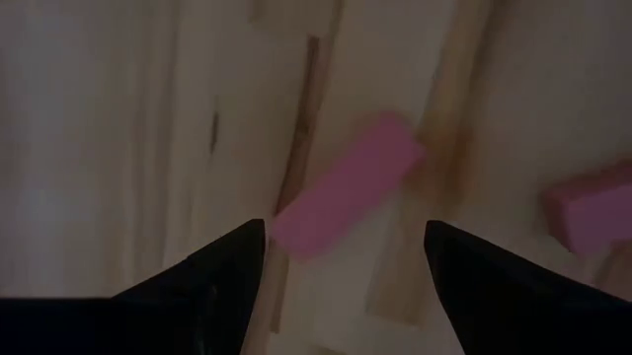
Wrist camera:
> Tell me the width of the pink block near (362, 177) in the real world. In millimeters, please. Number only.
27
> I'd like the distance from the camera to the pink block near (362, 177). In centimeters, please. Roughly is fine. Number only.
15
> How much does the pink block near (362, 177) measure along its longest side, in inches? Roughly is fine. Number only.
3
